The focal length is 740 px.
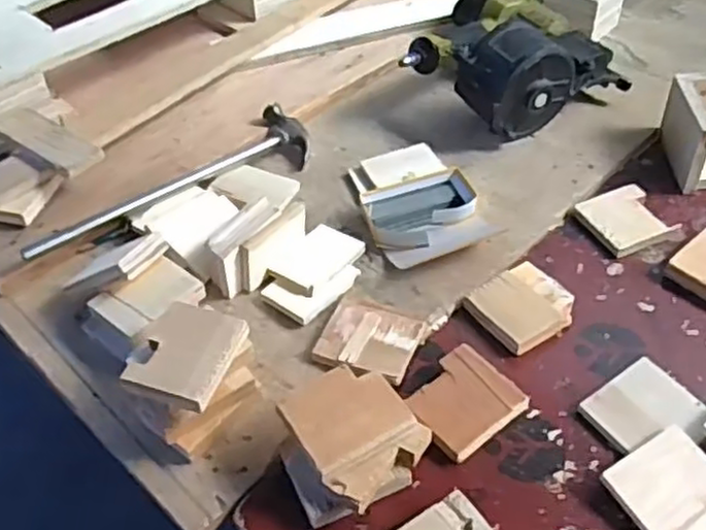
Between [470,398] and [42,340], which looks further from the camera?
[42,340]

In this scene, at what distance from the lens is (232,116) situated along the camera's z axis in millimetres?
967

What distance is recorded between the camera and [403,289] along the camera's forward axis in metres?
0.771

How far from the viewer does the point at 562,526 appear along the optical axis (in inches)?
23.38

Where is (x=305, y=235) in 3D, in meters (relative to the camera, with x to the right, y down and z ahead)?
(-0.052, -0.032, 0.811)

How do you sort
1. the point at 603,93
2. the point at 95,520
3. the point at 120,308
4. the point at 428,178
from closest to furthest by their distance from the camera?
the point at 120,308 → the point at 428,178 → the point at 603,93 → the point at 95,520

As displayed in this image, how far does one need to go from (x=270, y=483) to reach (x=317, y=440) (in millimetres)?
70

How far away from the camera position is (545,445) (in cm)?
64.3

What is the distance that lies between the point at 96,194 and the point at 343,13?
0.472 m

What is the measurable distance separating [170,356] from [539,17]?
2.206 feet

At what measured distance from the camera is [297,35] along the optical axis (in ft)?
3.466

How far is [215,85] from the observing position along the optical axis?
1002mm

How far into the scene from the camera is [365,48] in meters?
1.053

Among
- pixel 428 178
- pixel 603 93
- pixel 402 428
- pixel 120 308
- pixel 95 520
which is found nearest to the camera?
pixel 402 428

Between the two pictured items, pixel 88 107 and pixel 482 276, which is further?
pixel 88 107

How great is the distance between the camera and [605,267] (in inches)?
31.00

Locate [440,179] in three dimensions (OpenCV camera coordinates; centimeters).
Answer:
(10.3, -10.0, 86.0)

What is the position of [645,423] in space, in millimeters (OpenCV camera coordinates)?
(256, 139, 638)

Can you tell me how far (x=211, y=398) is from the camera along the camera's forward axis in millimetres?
628

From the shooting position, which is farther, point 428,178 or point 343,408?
point 428,178

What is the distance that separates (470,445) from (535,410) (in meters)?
0.074

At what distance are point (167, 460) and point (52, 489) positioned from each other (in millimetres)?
781

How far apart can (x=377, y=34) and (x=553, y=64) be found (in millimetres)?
299
